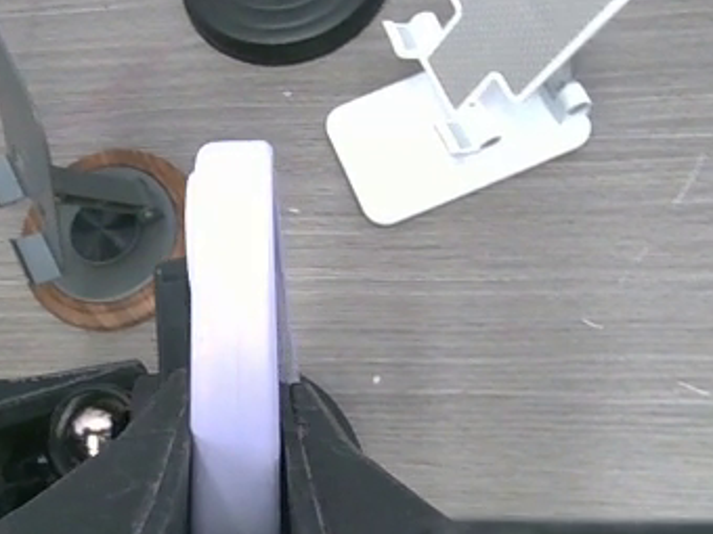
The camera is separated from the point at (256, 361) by 116 mm.
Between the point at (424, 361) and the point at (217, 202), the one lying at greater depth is the point at (424, 361).
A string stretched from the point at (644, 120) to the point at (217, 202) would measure 317 mm.
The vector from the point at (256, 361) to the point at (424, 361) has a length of 254 mm.
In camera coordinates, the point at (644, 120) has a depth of 394 mm.
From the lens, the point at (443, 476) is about 348 mm away.
